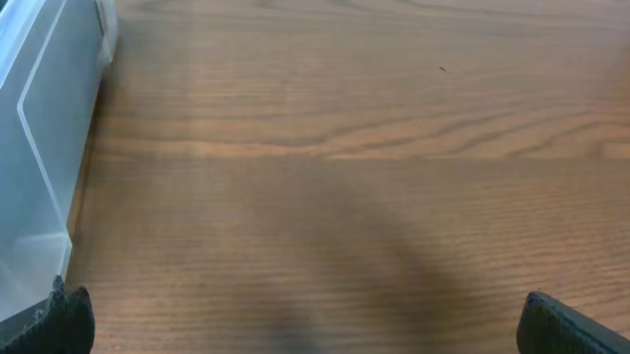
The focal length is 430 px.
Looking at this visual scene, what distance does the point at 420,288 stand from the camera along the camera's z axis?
254 mm

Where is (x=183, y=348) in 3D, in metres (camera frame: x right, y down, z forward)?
(-0.068, 0.088, 0.222)

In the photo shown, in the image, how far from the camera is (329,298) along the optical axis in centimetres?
24.6

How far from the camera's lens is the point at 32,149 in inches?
8.22

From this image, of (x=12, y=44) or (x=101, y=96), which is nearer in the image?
(x=12, y=44)

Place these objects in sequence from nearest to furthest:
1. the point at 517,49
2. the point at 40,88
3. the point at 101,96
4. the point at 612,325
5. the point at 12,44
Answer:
1. the point at 12,44
2. the point at 40,88
3. the point at 612,325
4. the point at 101,96
5. the point at 517,49

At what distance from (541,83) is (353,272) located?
0.286 m

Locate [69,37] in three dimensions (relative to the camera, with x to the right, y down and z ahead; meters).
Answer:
(-0.156, -0.089, 0.268)

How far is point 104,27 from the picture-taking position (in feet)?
1.237

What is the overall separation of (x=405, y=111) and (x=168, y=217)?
21.2cm

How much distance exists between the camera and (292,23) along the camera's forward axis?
46.5cm

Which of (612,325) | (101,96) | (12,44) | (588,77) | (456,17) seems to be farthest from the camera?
(456,17)

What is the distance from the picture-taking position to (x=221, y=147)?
325mm

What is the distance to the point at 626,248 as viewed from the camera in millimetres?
284

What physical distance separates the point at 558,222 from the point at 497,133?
0.091m

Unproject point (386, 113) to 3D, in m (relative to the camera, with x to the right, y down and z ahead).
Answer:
(0.060, -0.054, 0.365)

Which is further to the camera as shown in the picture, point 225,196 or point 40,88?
point 225,196

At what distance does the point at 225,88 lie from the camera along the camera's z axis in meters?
0.376

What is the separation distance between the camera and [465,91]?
396mm

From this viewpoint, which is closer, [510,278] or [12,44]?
[12,44]

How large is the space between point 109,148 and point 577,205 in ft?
1.115

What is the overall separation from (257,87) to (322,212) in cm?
14.9

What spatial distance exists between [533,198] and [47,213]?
1.019ft
